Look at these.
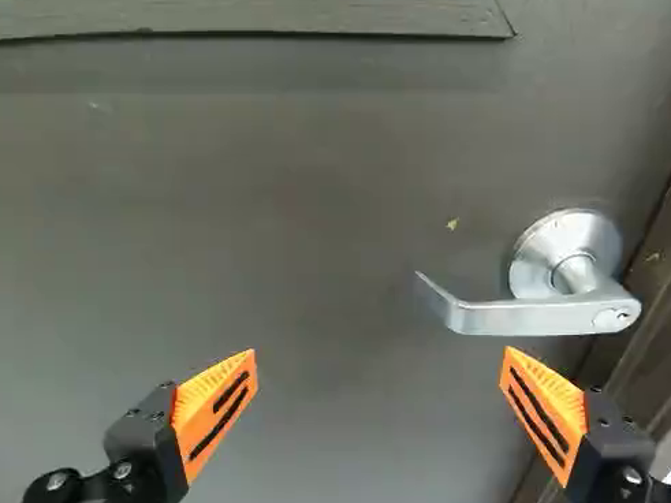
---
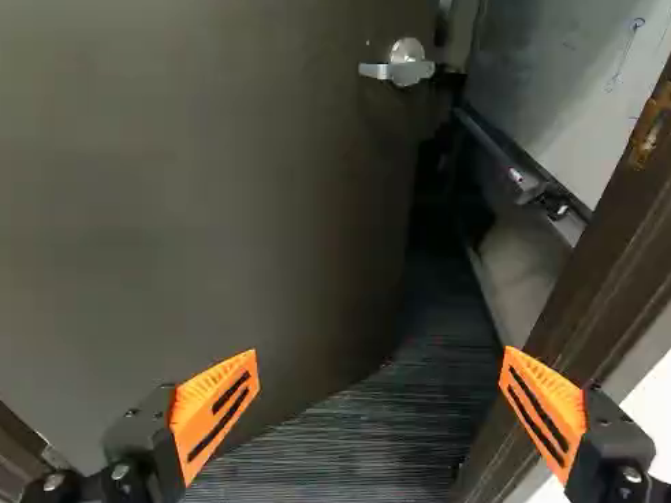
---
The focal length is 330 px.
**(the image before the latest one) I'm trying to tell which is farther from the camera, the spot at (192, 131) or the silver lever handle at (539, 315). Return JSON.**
{"value": "spot at (192, 131)"}

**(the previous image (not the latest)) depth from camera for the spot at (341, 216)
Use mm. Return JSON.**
{"value_mm": 237}

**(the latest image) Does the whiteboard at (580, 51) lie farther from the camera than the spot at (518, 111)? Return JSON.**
{"value": false}

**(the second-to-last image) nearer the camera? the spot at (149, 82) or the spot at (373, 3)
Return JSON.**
{"value": "spot at (373, 3)"}

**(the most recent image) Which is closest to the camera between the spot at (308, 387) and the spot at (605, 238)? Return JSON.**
{"value": "spot at (605, 238)"}

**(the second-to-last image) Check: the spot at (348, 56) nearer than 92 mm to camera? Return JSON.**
{"value": false}

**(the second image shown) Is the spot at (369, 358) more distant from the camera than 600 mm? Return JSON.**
{"value": true}

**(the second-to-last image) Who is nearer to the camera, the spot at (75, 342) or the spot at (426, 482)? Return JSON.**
{"value": "spot at (75, 342)"}

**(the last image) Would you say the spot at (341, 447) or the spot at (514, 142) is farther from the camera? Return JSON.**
{"value": "spot at (514, 142)"}

